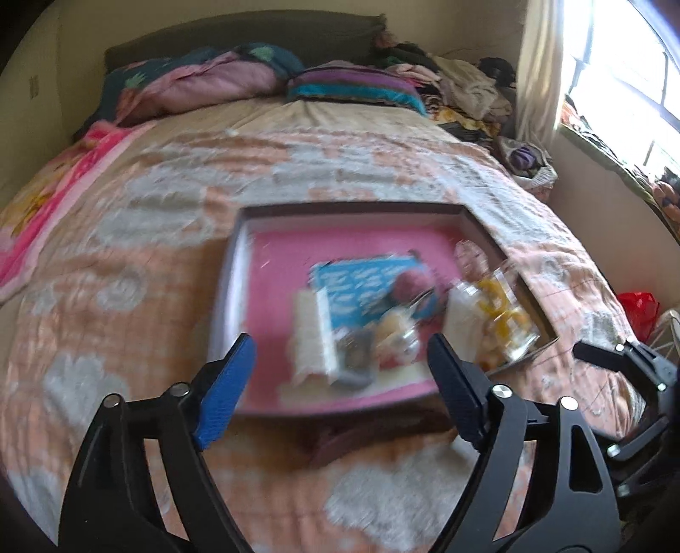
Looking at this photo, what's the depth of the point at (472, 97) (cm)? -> ~120.7cm
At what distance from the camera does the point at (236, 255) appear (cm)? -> ~24.8cm
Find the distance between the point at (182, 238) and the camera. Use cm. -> ~28.5cm
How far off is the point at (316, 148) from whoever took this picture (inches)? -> ~20.0in
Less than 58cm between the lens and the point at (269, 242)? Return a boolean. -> true
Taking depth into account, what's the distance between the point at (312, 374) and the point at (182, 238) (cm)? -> ~24.3cm
